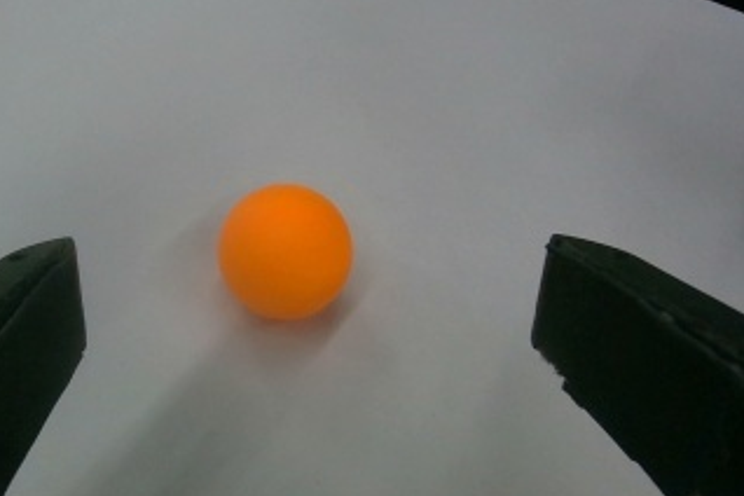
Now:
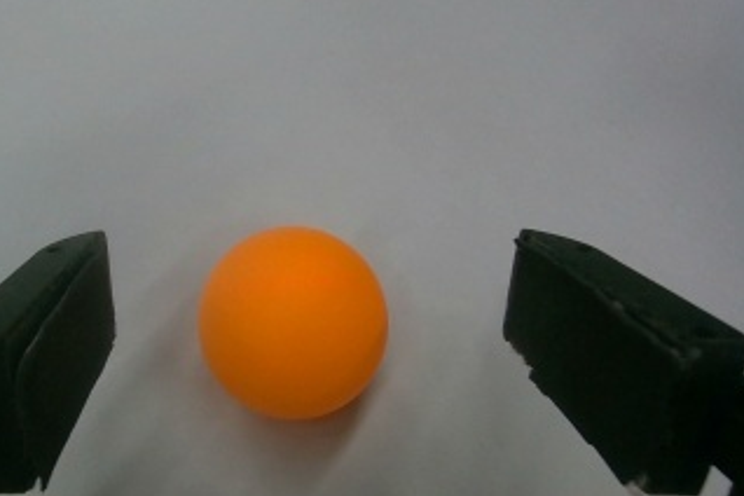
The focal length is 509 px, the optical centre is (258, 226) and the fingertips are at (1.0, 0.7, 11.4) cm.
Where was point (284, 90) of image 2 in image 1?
[282, 93]
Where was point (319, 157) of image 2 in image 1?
[310, 145]
